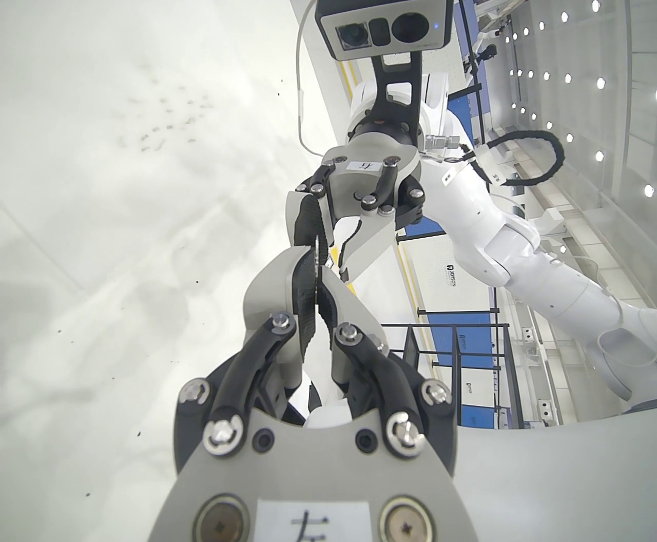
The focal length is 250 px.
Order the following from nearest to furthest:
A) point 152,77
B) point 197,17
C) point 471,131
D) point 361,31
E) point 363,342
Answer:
point 363,342
point 361,31
point 152,77
point 197,17
point 471,131

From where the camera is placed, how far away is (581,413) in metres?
3.958

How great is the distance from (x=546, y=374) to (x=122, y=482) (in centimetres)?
661.4

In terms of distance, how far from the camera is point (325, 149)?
51.0 centimetres

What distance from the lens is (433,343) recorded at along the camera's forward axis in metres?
4.165

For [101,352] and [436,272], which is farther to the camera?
[436,272]

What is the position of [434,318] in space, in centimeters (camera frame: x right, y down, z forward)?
(187.9, 78.8, 398.5)

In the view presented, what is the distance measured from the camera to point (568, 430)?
297 mm

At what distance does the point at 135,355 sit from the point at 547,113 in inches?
308.01

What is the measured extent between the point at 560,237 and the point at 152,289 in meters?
7.421

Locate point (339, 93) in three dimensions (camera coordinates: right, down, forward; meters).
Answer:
(0.184, -1.685, 2.284)

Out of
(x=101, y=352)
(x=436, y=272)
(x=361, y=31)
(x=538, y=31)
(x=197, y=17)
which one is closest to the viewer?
(x=361, y=31)

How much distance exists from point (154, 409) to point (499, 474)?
385 mm

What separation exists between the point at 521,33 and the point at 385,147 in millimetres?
7566

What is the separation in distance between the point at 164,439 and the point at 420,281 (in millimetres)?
4051

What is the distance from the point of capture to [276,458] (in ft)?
0.186

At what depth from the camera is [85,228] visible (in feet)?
0.544

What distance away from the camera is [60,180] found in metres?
0.154

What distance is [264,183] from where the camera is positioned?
0.336m

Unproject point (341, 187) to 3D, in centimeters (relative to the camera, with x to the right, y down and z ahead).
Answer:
(1.6, -6.1, 17.8)

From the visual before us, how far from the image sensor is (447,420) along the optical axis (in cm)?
6.8

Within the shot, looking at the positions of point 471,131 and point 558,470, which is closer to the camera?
point 558,470

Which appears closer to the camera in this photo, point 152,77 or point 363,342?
point 363,342
